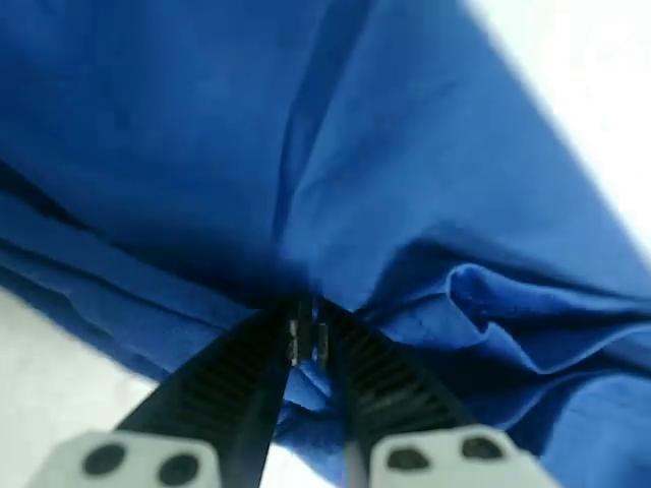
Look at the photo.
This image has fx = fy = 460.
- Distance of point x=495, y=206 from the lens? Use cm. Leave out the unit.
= 13.4
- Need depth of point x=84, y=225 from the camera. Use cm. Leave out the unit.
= 12.9
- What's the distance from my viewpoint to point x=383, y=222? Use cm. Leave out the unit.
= 13.3
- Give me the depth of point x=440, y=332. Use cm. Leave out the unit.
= 13.4
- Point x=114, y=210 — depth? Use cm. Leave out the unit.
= 12.8
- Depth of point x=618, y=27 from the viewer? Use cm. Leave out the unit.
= 11.5
